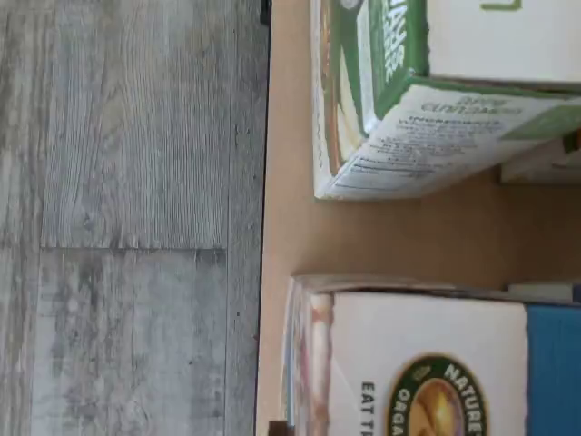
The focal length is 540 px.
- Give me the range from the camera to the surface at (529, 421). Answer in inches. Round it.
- About 5 inches.
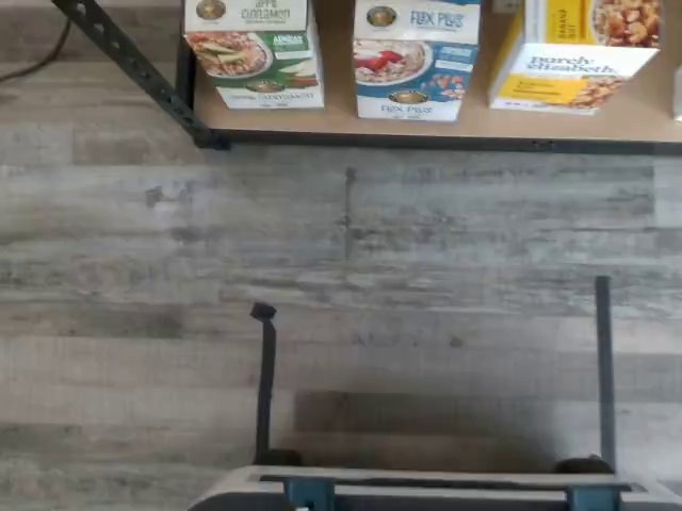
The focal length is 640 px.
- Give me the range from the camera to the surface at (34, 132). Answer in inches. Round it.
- About 37 inches.
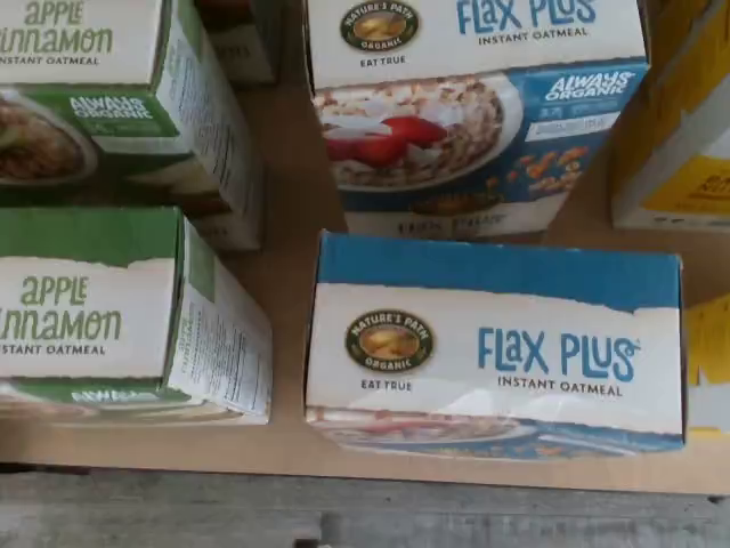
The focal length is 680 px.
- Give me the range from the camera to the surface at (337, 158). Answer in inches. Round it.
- About 12 inches.
